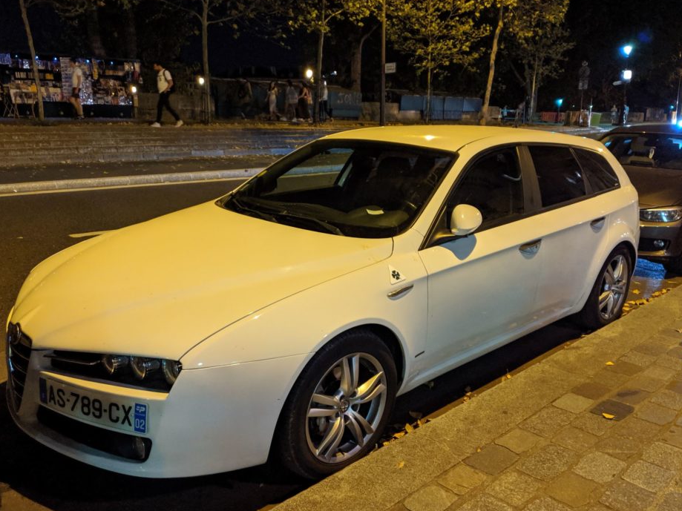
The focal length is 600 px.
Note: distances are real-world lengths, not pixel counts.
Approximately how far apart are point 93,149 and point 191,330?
14.4 m

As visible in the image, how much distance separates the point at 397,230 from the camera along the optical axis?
3.27m

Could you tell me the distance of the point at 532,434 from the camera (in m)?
3.06

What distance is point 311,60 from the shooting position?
4619 centimetres

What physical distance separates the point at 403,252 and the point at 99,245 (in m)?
1.73

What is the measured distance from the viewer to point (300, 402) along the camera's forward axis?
2.64 m

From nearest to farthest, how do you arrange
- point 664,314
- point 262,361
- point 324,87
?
point 262,361, point 664,314, point 324,87

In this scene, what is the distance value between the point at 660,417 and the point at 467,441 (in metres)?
1.14

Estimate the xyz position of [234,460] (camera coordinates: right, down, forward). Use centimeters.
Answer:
(-45, 87, 254)

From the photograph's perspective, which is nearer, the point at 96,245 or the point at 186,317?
the point at 186,317

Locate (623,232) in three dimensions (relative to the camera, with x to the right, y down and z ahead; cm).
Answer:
(223, -18, 481)

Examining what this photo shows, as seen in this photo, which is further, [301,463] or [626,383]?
[626,383]

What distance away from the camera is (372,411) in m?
3.07

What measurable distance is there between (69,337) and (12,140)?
1450 centimetres

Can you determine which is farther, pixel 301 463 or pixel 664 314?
pixel 664 314

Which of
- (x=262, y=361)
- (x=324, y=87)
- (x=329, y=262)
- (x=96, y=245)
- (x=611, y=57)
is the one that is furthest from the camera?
(x=611, y=57)

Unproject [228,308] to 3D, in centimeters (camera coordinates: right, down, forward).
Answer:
(-48, 22, 254)

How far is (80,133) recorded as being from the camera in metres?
16.6

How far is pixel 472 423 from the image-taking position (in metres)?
3.14

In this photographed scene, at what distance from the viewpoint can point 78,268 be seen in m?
3.08

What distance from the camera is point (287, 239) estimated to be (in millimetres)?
3192

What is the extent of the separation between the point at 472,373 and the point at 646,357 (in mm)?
1146

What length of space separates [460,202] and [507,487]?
5.29ft
